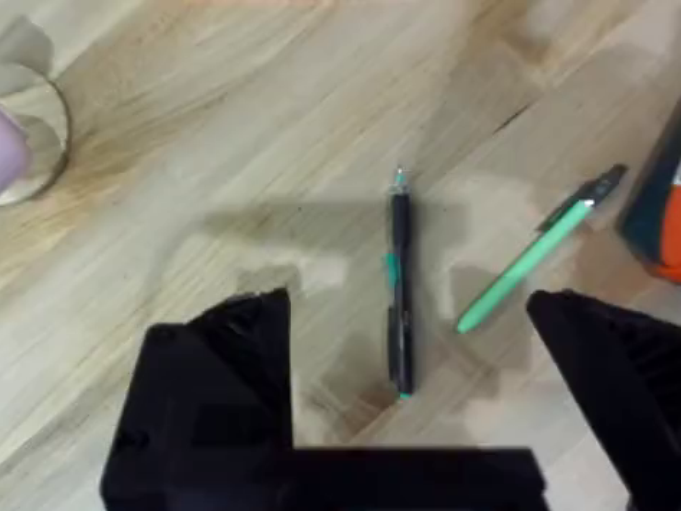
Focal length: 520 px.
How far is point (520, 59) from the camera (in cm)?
34.6
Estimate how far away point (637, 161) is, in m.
0.337
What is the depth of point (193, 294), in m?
0.352
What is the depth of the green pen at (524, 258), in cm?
33.2
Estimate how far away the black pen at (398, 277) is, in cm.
33.6
